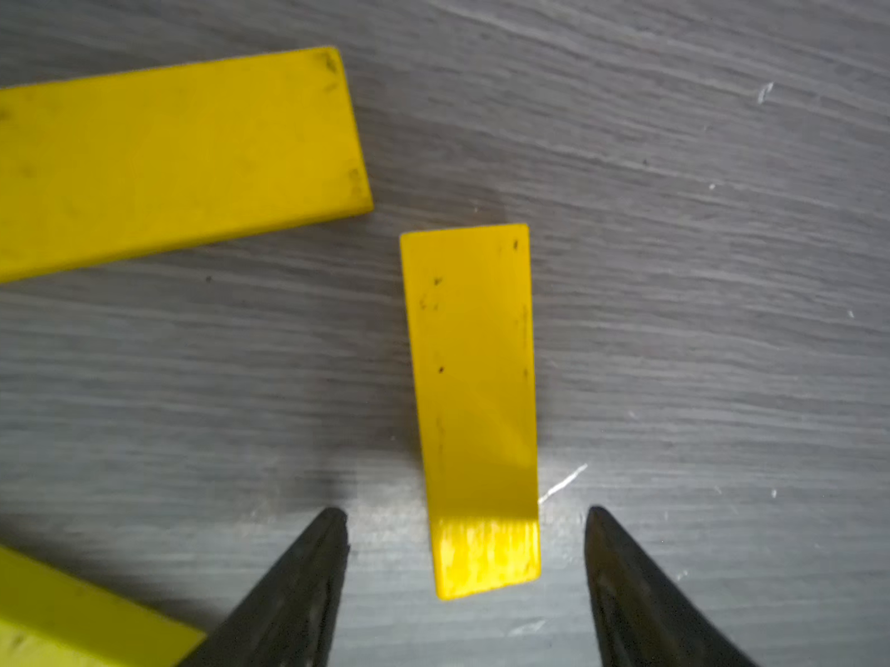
**Question:** Move the jaws to point at the long yellow block at (21, 626): how far each way, in centimeters?
**Answer:** left by 9.7 centimeters, down by 0.6 centimeters

